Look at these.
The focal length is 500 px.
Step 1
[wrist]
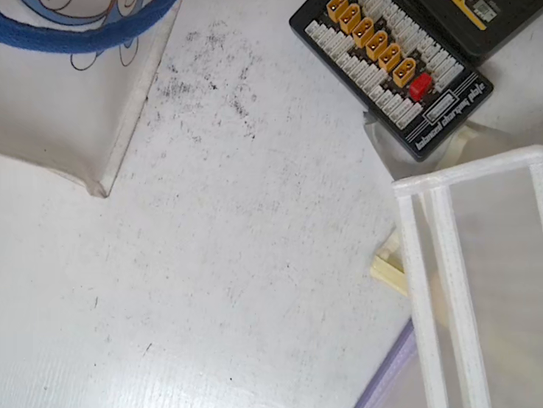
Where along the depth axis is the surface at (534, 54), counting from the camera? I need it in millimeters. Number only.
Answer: 358
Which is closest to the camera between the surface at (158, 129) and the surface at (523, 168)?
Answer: surface at (523, 168)
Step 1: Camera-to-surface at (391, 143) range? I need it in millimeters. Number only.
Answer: 376
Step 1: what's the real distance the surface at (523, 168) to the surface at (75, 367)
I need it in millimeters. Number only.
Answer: 378
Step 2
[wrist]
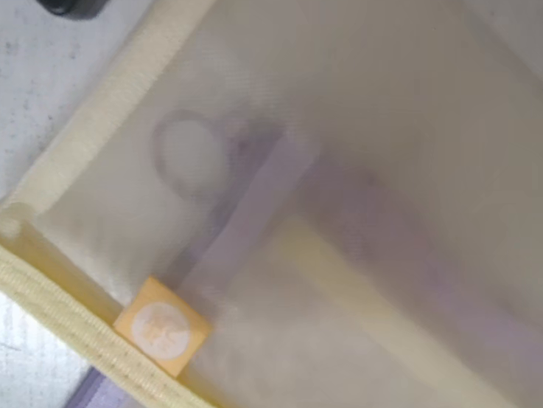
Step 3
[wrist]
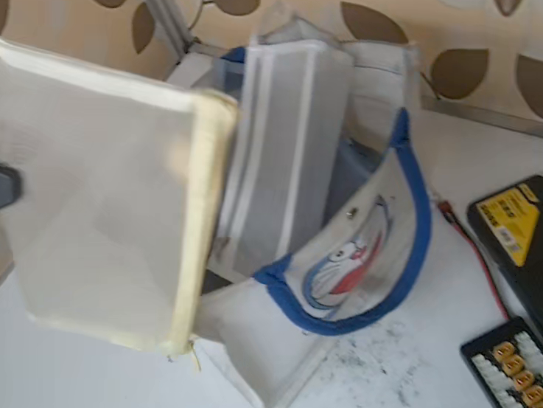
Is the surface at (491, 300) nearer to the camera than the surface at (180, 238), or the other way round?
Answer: surface at (180, 238)
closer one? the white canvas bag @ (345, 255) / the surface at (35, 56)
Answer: surface at (35, 56)
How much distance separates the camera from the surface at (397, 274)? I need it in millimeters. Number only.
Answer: 541
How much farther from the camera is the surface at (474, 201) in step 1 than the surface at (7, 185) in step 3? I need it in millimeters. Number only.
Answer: 103
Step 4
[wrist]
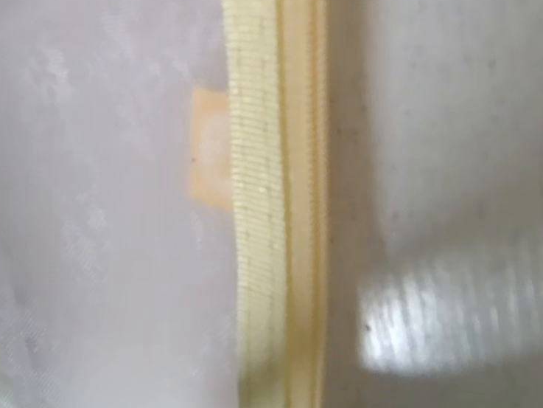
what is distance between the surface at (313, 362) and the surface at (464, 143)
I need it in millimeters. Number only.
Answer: 43
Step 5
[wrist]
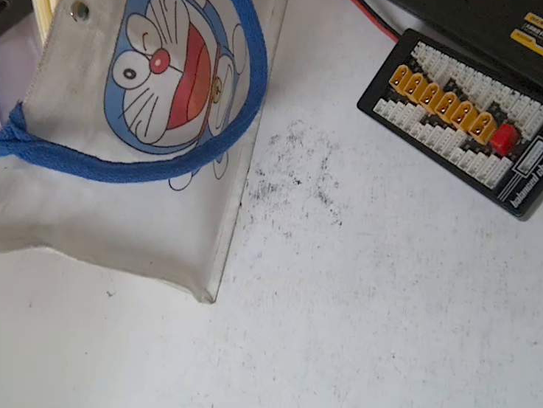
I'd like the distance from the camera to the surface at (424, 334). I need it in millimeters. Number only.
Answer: 348
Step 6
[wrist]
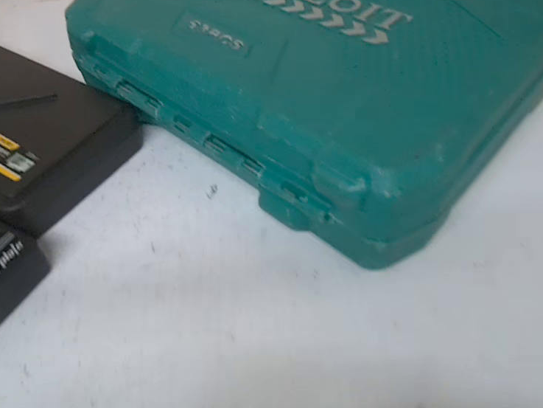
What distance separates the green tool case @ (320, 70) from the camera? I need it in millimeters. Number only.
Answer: 232
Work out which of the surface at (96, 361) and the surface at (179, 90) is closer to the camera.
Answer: surface at (96, 361)
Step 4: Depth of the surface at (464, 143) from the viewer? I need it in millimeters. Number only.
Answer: 72
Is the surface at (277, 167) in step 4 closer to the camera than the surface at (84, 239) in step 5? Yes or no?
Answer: yes
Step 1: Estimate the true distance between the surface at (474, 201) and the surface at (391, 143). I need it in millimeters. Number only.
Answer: 71
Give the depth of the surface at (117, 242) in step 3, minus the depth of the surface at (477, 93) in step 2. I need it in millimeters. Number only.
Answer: 125
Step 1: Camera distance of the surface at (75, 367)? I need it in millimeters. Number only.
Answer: 422
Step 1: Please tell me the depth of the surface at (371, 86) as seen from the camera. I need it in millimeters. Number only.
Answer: 366
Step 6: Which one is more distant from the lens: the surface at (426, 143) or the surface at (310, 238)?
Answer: surface at (310, 238)
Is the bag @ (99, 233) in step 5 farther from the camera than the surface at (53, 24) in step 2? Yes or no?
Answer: yes
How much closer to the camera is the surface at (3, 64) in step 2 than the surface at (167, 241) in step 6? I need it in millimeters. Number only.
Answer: 110
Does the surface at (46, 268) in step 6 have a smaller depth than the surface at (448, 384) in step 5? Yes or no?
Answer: yes
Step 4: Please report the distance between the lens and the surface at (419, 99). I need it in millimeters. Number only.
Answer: 73
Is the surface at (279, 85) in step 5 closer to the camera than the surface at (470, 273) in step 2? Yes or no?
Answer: no
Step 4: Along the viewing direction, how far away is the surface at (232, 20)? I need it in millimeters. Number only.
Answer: 74
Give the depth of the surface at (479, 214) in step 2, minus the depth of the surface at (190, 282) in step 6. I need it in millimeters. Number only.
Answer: -83
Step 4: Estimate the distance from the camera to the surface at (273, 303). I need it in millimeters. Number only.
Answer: 84
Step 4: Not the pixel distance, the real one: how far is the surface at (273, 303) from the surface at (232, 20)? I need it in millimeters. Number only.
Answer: 43
